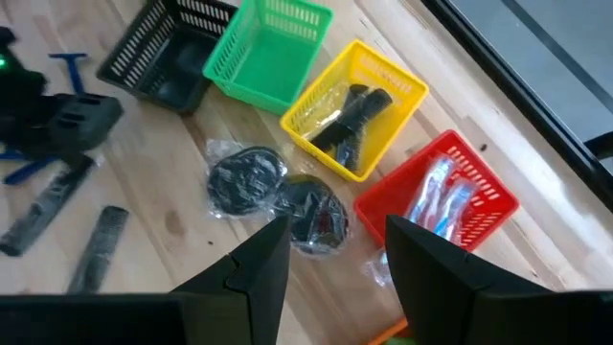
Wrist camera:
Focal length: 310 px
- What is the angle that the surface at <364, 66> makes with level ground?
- 76 degrees.
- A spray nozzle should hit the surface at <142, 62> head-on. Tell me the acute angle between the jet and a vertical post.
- 78 degrees.
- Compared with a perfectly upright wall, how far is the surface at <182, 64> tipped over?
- 89 degrees.
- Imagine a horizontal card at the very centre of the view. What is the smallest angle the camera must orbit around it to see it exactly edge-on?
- 72 degrees.
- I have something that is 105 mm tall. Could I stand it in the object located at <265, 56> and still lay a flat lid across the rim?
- No.
